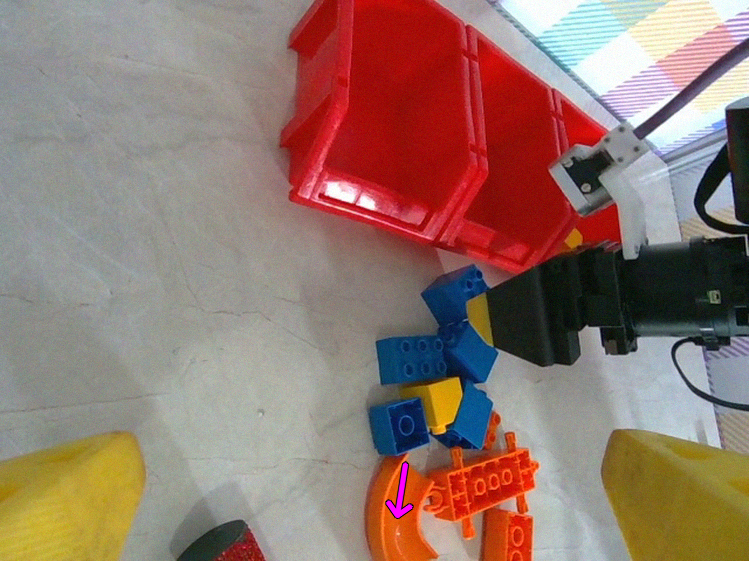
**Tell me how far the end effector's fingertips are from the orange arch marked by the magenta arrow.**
approximately 9.1 inches

